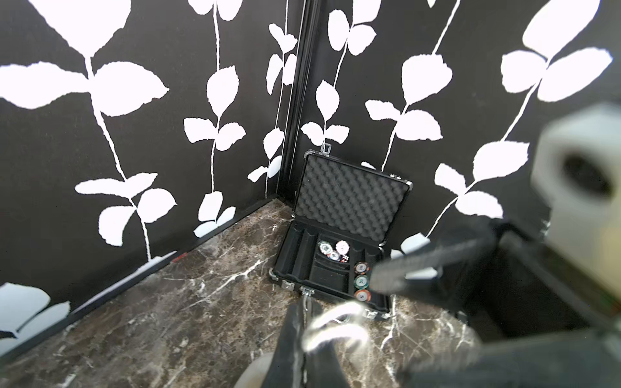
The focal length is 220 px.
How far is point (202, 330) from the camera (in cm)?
42.8
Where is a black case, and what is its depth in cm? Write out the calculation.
Pixel: (350, 199)
Endpoints: (294, 217), (382, 245)
Span in pixels = √((382 - 294)² + (245 - 217)²) = 92 px
True span ≈ 28.9 cm
Depth = focal length · true span / span in pixels = 220 · 28.9 / 92 = 69.1 cm
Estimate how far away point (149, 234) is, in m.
0.496
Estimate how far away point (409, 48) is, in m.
0.502
